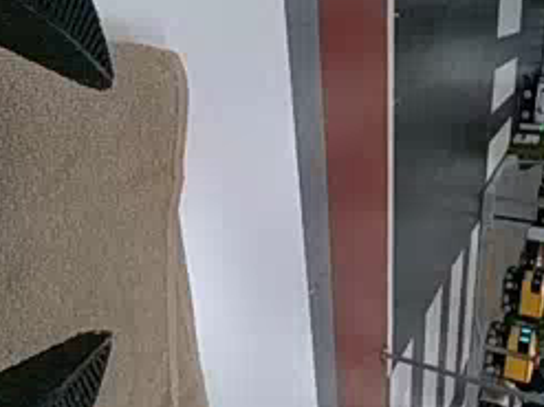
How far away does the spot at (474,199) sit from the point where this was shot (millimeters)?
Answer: Depth: 5477 mm.
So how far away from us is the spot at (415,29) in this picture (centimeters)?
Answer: Roughly 312.2 cm from the viewpoint.
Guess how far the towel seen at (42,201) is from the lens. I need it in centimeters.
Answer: Somewhere near 25.8 cm.
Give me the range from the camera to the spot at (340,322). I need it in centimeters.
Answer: Its depth is about 292.8 cm.
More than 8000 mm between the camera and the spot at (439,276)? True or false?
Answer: False
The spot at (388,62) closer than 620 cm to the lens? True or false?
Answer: True
